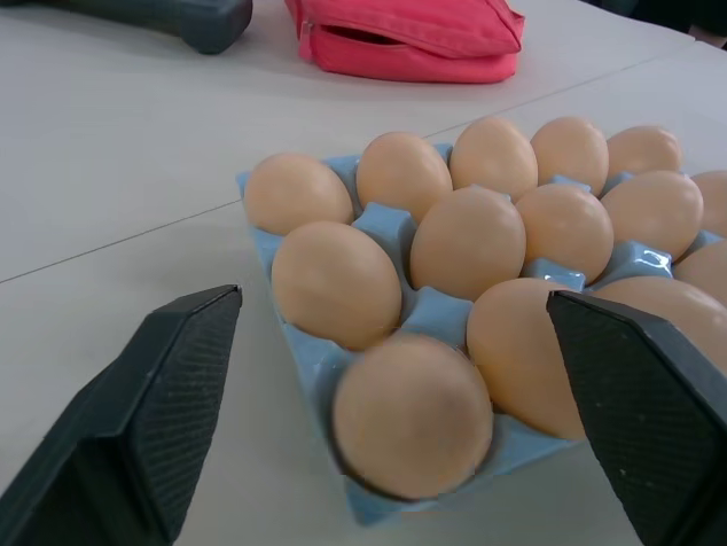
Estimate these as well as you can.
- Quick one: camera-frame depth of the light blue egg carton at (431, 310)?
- Roughly 140 mm from the viewpoint.
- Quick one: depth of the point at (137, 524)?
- Roughly 61 mm from the viewpoint.
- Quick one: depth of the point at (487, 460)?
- Roughly 115 mm from the viewpoint.
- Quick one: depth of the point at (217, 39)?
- Roughly 345 mm from the viewpoint.
